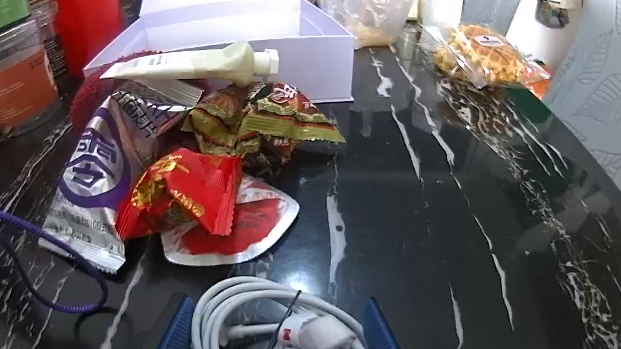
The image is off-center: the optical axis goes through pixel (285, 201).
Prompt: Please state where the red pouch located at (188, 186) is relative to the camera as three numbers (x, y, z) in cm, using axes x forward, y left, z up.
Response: 14.6, 3.9, 1.0

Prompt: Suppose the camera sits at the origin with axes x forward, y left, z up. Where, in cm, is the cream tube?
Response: 17.8, 2.3, 7.9

